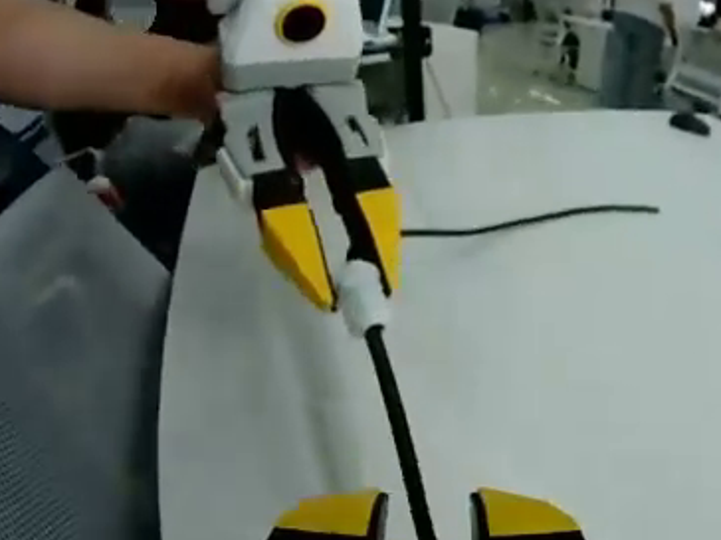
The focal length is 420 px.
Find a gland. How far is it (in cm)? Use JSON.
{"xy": [359, 309], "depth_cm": 16.6}
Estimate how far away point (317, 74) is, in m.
0.20
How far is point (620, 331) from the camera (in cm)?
30.3
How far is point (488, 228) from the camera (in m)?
0.41
